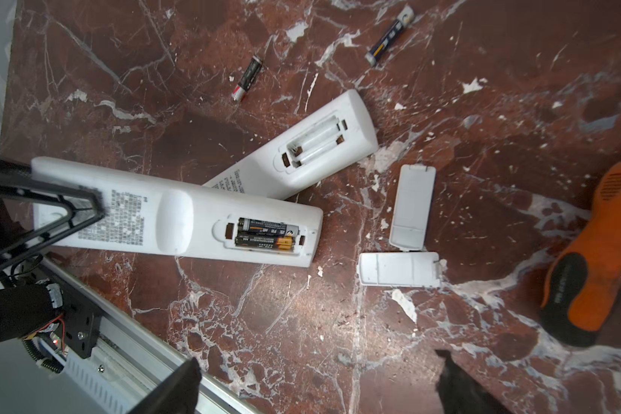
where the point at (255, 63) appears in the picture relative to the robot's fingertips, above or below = above
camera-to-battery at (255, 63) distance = 239 mm
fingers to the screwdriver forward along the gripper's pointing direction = 52 mm
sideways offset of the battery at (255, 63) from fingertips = 53 mm to the left
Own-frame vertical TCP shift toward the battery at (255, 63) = up
